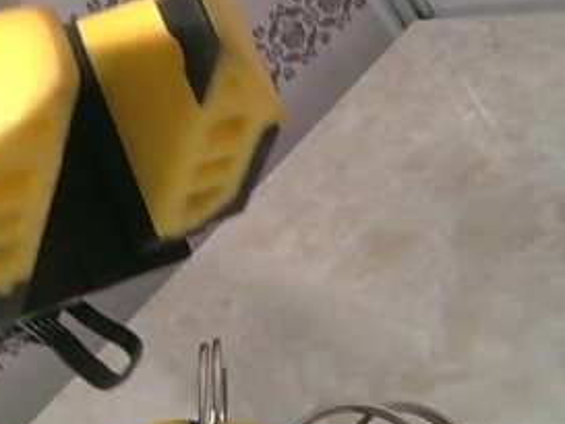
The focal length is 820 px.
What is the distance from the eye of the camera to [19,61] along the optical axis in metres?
0.128

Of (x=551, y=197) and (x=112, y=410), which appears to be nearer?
(x=551, y=197)

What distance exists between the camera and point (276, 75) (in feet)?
2.806

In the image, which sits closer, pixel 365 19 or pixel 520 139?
pixel 520 139

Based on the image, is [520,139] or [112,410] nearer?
[520,139]

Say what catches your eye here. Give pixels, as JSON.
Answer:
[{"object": "keyring", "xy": [203, 375]}]

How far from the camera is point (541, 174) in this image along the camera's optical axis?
0.572m

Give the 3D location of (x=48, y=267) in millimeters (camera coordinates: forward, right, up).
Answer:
(192, -56, -13)

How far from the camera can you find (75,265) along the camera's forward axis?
0.642 ft

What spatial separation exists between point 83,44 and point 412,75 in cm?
63.0

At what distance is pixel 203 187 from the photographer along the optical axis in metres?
0.182

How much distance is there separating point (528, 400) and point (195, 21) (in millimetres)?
355

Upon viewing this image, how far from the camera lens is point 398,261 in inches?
23.36

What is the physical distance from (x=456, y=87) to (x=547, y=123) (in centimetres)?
12.7

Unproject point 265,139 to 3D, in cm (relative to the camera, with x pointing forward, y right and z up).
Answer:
(17.9, -0.4, 1.6)

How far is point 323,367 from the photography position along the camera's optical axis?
557 millimetres

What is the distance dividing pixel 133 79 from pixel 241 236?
57.8 cm

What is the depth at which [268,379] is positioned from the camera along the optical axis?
1.898 feet
